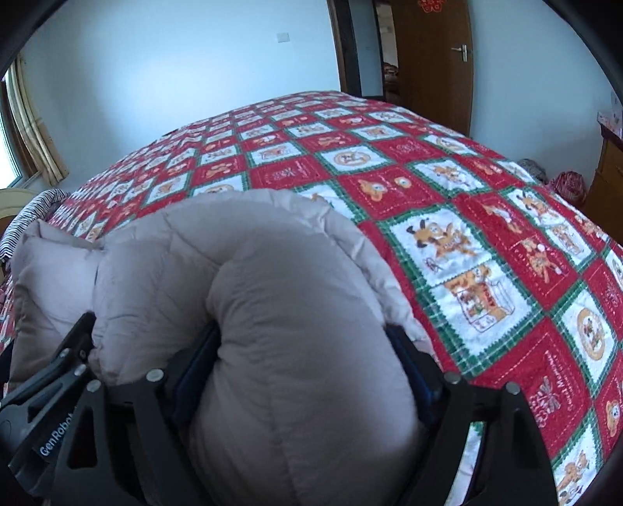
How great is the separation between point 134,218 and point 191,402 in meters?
0.35

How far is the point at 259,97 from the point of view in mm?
1577

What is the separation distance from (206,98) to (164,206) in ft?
5.89

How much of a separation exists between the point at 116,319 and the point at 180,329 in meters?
0.03

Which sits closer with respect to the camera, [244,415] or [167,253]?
[244,415]

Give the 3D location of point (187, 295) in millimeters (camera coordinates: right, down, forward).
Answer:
(-59, 15, 109)

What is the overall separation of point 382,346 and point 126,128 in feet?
7.52

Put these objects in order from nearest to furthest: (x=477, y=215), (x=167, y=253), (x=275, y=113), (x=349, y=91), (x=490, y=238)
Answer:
(x=167, y=253), (x=490, y=238), (x=477, y=215), (x=275, y=113), (x=349, y=91)

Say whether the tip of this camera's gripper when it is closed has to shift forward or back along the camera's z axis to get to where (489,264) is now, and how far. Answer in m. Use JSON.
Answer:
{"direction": "forward", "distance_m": 0.021}

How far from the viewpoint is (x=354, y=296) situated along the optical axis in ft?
0.28

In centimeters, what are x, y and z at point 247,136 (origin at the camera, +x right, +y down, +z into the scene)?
(-13.0, -29.8, 48.1)

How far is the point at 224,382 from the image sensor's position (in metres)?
0.07

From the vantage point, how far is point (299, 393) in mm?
60

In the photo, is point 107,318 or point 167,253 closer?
point 107,318

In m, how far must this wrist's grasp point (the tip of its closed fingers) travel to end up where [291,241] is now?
0.06

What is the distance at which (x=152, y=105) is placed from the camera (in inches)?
51.49

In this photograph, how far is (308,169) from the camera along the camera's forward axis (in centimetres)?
29.8

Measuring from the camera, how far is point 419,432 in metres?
0.05

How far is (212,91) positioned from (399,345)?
2.10 meters

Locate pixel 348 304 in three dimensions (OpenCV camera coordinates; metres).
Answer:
(0.015, 0.013, 0.081)

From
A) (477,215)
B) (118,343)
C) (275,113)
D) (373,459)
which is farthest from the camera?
(275,113)

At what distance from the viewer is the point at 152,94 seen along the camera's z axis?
1240mm

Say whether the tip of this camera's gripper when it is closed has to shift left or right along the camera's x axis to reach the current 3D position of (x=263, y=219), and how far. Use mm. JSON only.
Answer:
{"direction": "left", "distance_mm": 23}

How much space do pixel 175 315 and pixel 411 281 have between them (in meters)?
0.15

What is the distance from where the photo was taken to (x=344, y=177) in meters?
0.27

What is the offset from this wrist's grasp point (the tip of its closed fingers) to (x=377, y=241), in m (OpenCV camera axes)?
(0.059, -0.057, 0.060)

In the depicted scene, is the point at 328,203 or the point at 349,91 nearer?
the point at 328,203
